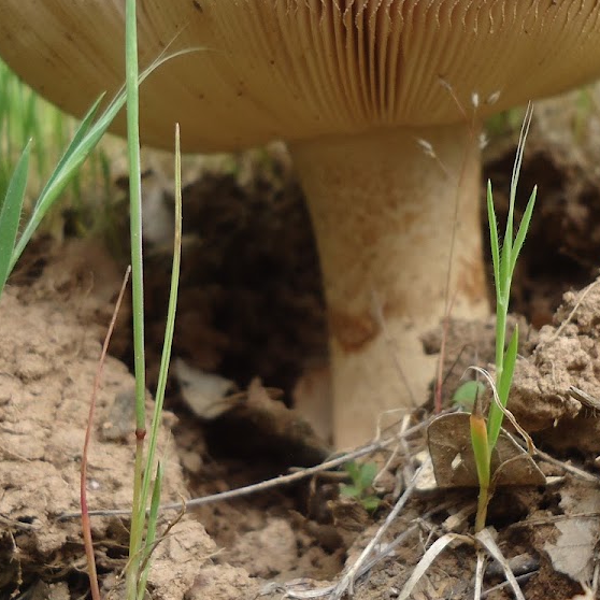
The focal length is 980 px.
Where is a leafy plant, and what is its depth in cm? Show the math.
Location: (500, 312)
Opposite edges: (476, 533), (527, 111)
Size in the image = sqrt((527 - 476)^2 + (533 - 111)^2) = 425 px
Actual size ≈ 5.6 cm
Distance = focal length * actual size / size in the image = 980 * 5.6 / 425 = 12.9 cm
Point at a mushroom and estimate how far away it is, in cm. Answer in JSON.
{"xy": [354, 63], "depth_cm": 17.2}
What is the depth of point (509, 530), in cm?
13.6
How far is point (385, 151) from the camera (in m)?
0.208
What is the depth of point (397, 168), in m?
0.210
